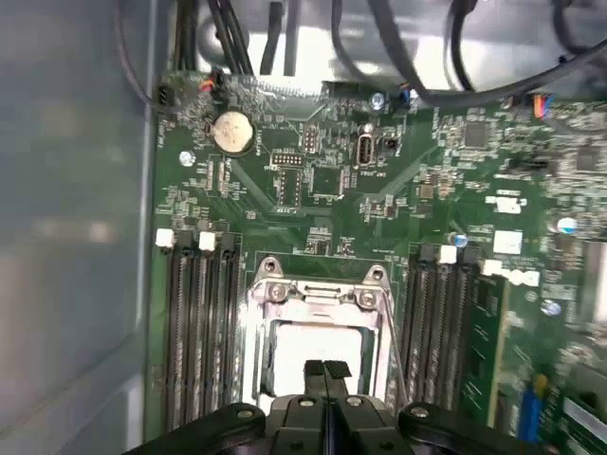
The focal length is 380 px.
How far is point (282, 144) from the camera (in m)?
0.194
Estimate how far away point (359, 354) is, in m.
0.194
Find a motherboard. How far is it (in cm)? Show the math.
Location: (329, 213)
Edges: (152, 255), (586, 271)
Apparent size = sqrt((586 - 152)^2 + (271 - 255)^2) = 434 px
True size ≈ 22.8 cm
Distance = focal length * true size / apparent size = 380 * 22.8 / 434 = 20.0 cm
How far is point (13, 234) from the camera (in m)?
0.106
